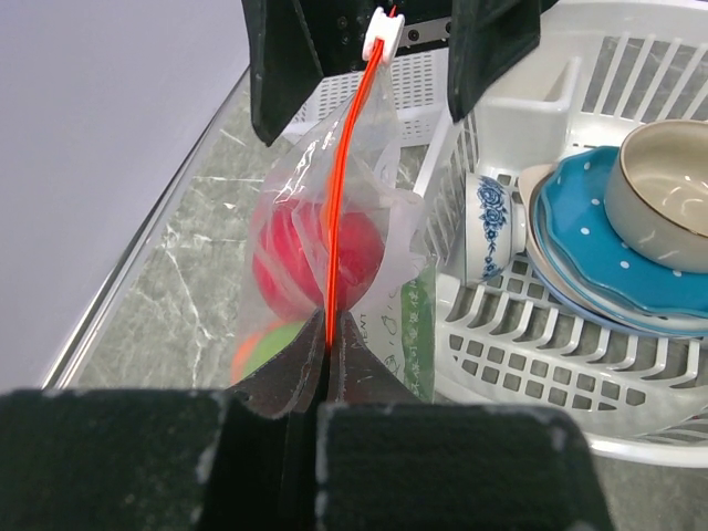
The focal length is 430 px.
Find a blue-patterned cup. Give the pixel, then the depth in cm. 487,227, 39.2 cm
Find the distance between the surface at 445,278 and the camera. Approximately 44.9 cm
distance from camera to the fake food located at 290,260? Approximately 16.2 cm
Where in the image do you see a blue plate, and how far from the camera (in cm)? 597,254, 38.6 cm
